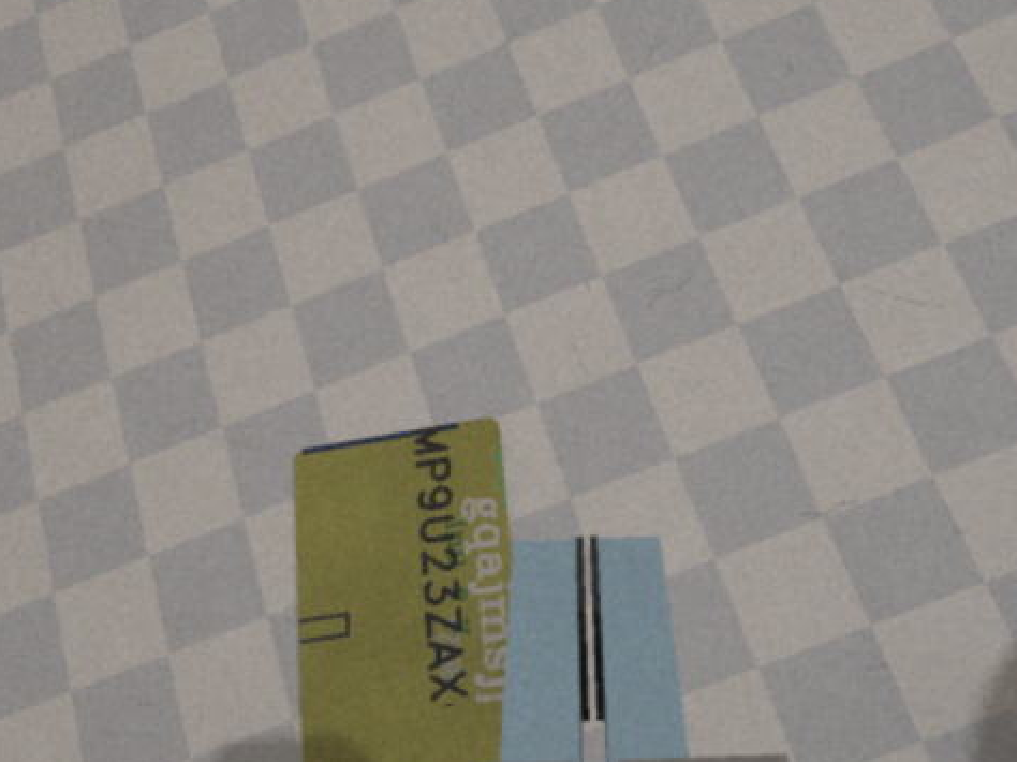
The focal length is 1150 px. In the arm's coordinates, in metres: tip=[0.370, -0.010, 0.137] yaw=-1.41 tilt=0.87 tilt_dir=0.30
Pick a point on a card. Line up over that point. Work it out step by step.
Card: pixel (402, 604)
Where the gripper would land if it went straight down: (647, 665)
Offset right in the picture ≈ -0.059 m
Offset up in the picture ≈ 0.018 m
Picture right, in the arm's axes = (cos(yaw), sin(yaw)) = (cos(-1.41), sin(-1.41)) = (0.160, -0.987)
Picture up, in the arm's axes = (-sin(yaw), cos(yaw)) = (0.987, 0.160)
Move = offset right × picture right + offset up × picture up = -0.059 × (0.160, -0.987) + 0.018 × (0.987, 0.160) = (0.008, 0.061) m
Target = tip + move = (0.370, -0.010) + (0.008, 0.061) = (0.378, 0.051) m
Distance to move = √(0.008² + 0.061²) = 0.062 m
Lined up before the move (within 0.02 m)? 0.062 ≥ 0.02, so no
